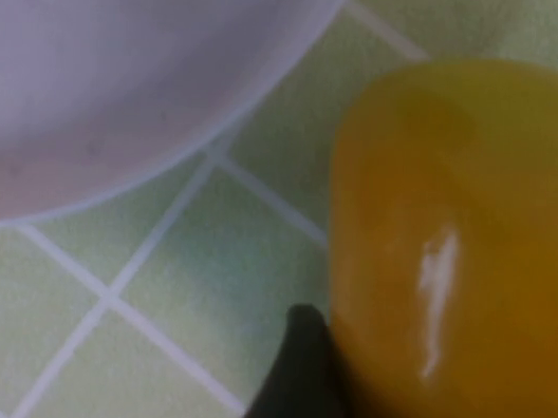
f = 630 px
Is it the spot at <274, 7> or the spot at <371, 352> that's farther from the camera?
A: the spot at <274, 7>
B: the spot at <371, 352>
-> A
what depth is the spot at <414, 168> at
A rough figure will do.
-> 3 inches
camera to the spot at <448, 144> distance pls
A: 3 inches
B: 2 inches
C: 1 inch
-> A
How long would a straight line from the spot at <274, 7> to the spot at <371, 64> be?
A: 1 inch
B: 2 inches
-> A
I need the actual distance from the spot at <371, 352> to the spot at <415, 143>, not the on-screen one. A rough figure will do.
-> 1 inch
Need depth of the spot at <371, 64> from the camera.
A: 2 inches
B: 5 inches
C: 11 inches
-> B
